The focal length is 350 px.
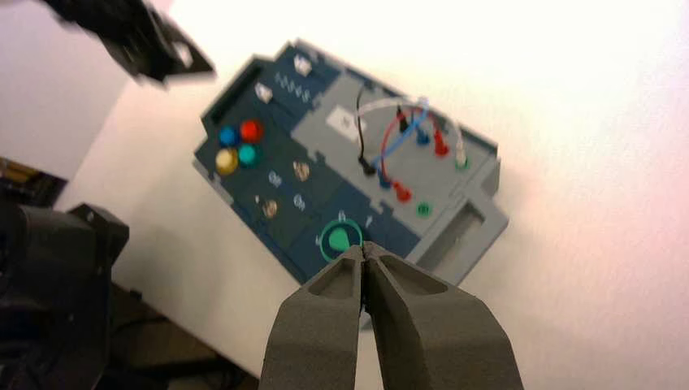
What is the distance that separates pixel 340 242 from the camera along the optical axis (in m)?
0.314

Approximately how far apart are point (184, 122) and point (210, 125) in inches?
7.91

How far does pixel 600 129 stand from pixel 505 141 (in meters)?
0.093

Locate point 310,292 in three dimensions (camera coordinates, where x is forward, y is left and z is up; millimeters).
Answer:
(89, 8, -26)

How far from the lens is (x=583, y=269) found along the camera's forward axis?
1.076 feet

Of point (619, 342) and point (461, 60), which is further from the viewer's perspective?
point (461, 60)

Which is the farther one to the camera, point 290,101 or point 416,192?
point 290,101

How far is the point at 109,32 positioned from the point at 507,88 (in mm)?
435

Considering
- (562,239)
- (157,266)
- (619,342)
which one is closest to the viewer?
(619,342)

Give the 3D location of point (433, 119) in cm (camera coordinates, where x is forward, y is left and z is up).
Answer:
(34.6, -9.0, 7.4)

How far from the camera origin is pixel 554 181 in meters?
0.365

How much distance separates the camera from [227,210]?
1.709 feet

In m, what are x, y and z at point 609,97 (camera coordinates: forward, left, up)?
(0.373, -0.290, 0.104)

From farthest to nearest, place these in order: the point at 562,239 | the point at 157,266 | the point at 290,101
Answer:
1. the point at 157,266
2. the point at 290,101
3. the point at 562,239

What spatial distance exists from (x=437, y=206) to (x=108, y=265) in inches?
15.84

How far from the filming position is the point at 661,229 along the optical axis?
0.316 meters

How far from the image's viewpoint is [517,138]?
1.295 ft

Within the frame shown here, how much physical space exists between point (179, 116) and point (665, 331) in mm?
724

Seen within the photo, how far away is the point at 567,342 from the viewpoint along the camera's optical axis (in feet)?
1.030

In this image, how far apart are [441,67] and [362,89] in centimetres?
14.3

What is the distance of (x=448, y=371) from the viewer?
2.74 inches

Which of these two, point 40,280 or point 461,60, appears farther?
point 461,60

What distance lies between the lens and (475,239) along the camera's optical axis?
0.957ft
